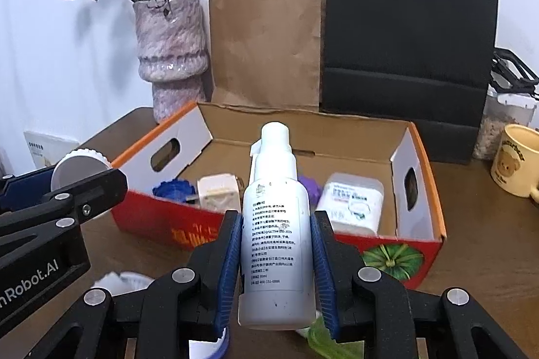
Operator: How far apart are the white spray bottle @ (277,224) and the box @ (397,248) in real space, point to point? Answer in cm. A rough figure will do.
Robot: ~14 cm
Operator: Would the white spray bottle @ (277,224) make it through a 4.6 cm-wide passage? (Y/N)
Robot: Y
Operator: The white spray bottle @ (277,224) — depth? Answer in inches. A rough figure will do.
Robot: ~4 in
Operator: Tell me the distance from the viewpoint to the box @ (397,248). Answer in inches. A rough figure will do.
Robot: ~8 in
